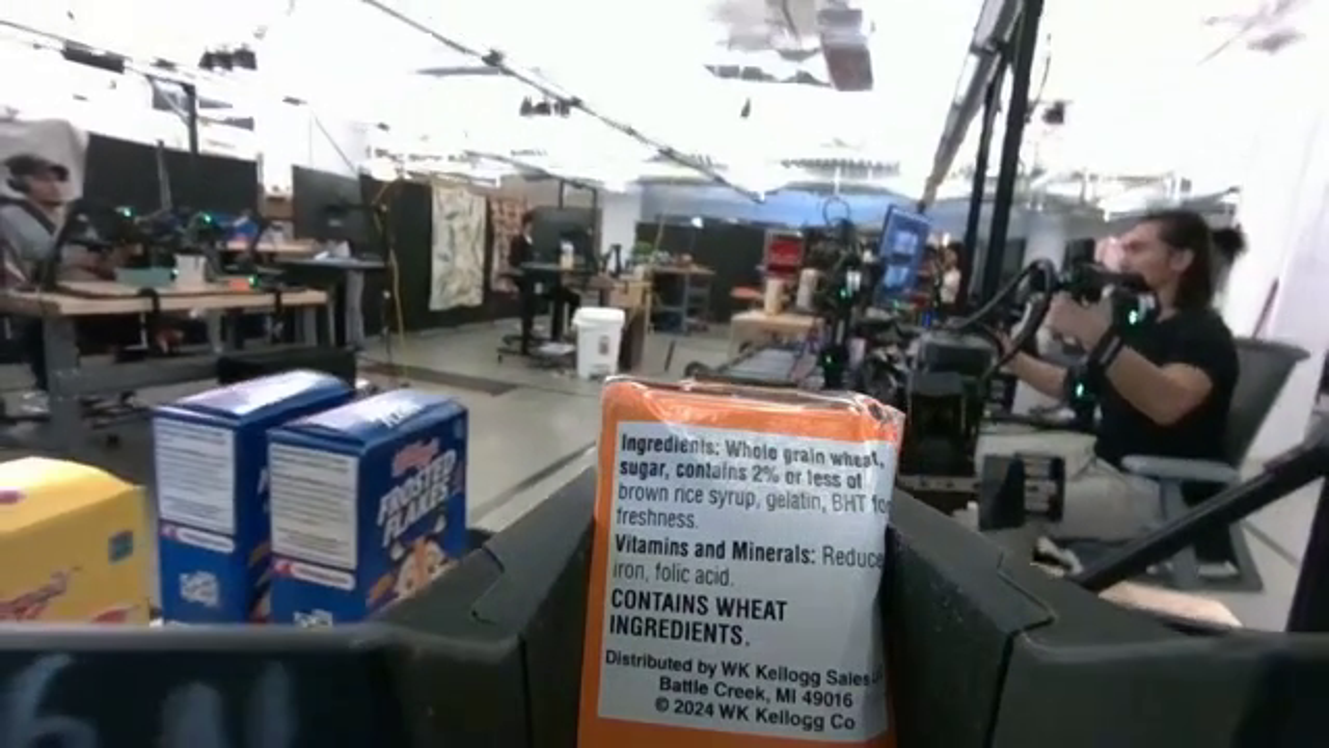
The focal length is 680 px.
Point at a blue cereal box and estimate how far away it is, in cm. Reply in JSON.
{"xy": [366, 458], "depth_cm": 23.7}
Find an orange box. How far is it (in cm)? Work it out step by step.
Position in the image: (736, 651)
Edge pixels: (592, 563), (883, 571)
Apparent size = √((883 − 592)² + (571 − 563)²) = 291 px
Real size ≈ 3.5 cm
Depth = focal length × real size / apparent size = 680 × 3.5 / 291 = 8.2 cm
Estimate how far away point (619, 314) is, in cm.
648.8
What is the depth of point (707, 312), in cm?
622.8
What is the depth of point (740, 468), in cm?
8.3
